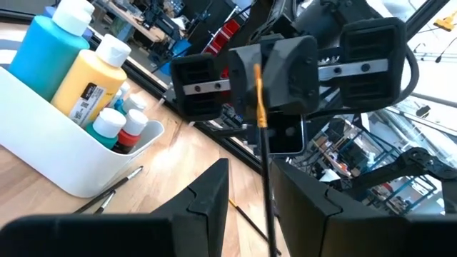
- object length the yellow bottle located at (96,77): 94 mm
- d(the cap located at (113,51), the yellow bottle located at (96,77)): 31 mm
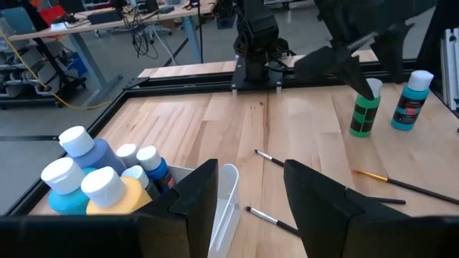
- object length the bottle located at (414,93): 100 mm
- d(the white cap located at (62,175), the bottle located at (414,93)): 470 mm
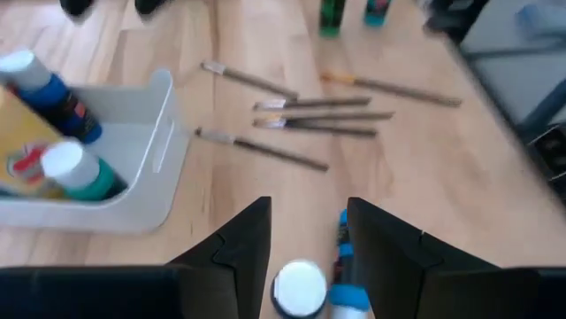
- d(the blue bottle located at (348,299), the white cap located at (69,164)): 209 mm
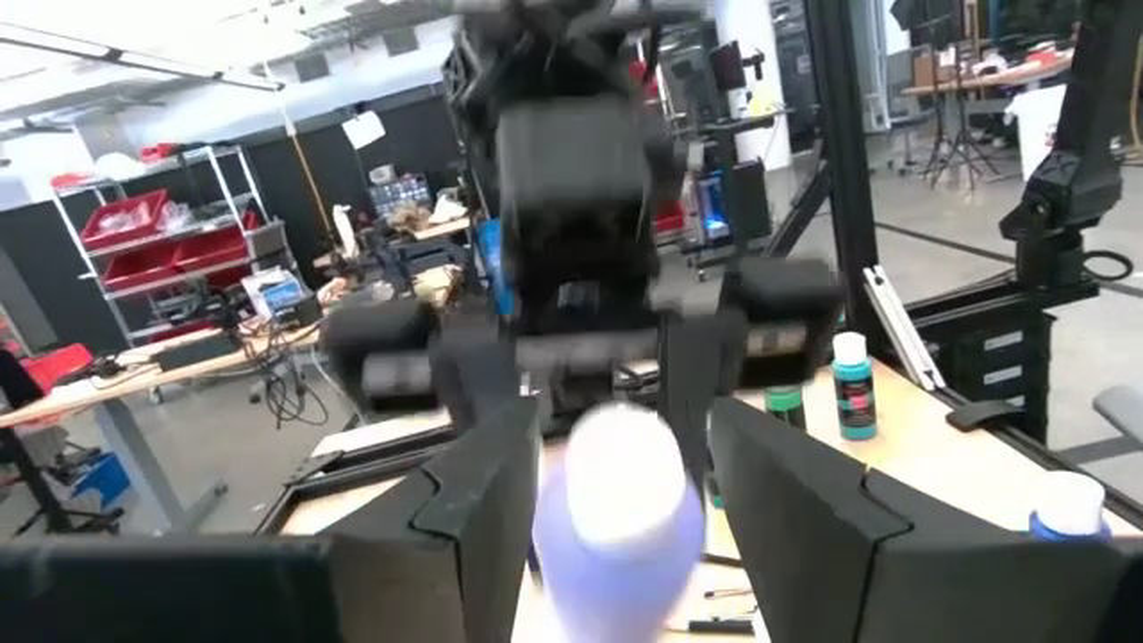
- d(the teal paint bottle located at (850,356), the white cap located at (620,461)): 453 mm
